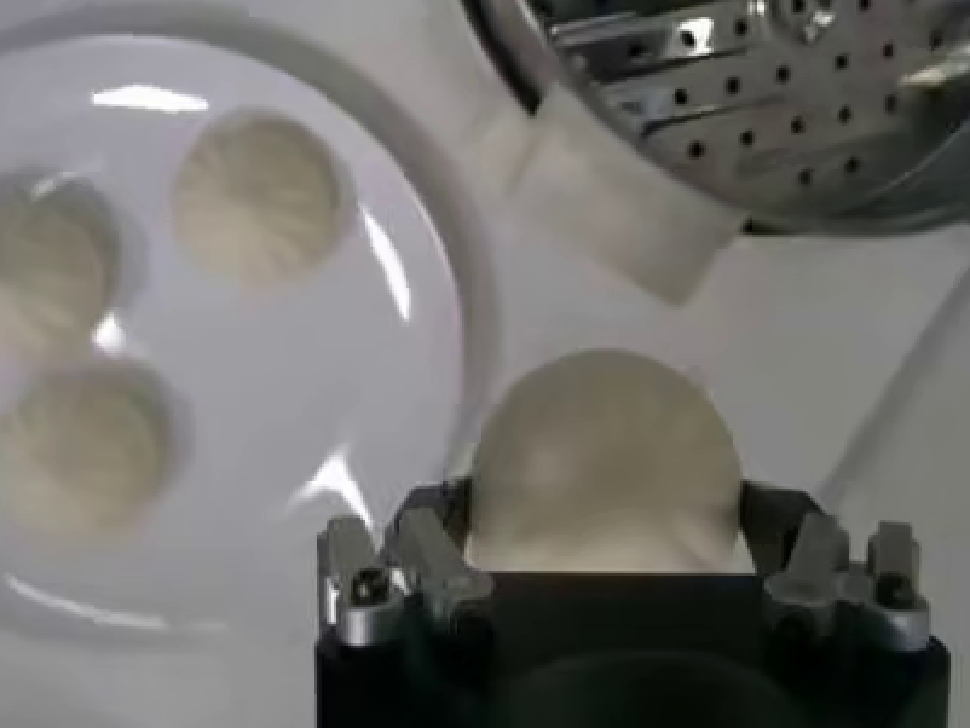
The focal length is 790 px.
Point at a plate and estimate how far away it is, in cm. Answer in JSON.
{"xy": [313, 373], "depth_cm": 46.5}
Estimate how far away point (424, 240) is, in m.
0.453
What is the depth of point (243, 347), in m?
0.454
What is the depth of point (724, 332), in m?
0.536
